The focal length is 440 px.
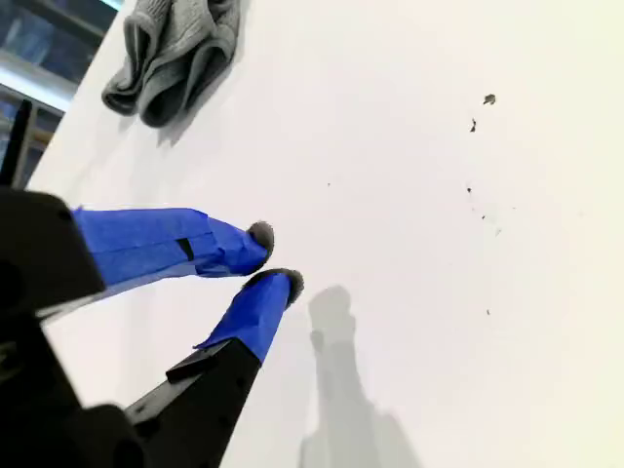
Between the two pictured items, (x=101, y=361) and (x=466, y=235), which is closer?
(x=466, y=235)

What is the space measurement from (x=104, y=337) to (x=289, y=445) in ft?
0.527

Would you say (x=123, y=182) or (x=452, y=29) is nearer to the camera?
(x=452, y=29)

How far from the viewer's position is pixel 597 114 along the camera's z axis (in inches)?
4.18

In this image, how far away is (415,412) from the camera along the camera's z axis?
0.381 feet

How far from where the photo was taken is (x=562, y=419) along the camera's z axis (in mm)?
94

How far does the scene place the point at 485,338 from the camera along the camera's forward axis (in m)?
0.109

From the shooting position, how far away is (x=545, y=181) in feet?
0.361

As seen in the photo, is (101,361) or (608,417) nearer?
(608,417)

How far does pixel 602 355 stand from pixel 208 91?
0.239 m

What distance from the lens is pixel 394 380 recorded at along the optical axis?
0.123 meters

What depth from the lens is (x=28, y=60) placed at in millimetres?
2169

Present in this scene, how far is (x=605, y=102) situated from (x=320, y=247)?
0.093m

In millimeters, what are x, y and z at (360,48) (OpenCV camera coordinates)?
(18, -74, 176)

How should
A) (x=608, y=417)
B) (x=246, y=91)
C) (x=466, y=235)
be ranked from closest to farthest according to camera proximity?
(x=608, y=417), (x=466, y=235), (x=246, y=91)

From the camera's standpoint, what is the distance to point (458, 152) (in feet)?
0.426

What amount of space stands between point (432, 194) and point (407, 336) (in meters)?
0.043

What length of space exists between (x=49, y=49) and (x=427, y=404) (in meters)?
2.684

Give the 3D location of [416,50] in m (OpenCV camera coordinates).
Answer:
(0.035, -0.064, 0.154)

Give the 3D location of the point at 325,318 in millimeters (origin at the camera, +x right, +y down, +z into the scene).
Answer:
(3, 28, 147)

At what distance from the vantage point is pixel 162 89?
0.942 ft

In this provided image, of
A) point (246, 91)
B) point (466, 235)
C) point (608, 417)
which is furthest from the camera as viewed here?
point (246, 91)

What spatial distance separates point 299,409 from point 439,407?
0.049m
